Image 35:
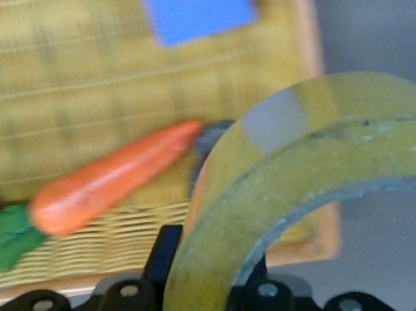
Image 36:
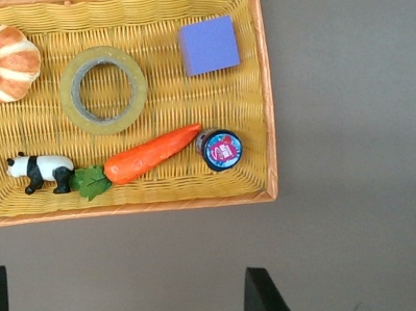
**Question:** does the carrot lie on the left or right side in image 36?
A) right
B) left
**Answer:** B

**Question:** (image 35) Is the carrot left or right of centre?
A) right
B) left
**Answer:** B

